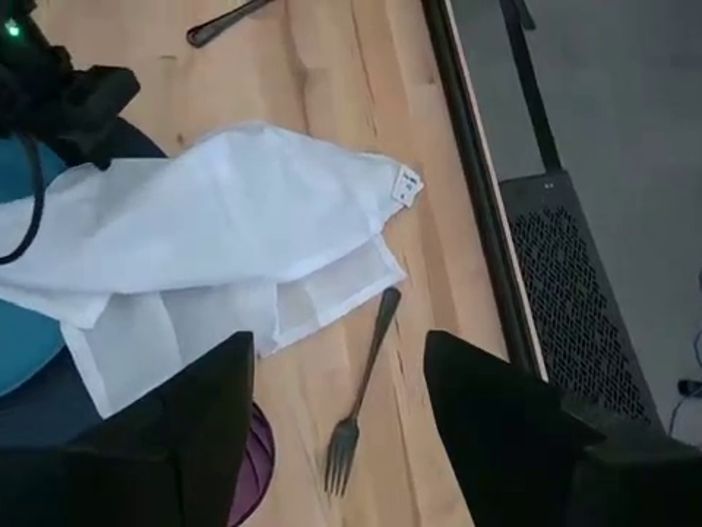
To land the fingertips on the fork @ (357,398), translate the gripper 5 cm to the right, 23 cm down and 29 cm forward.
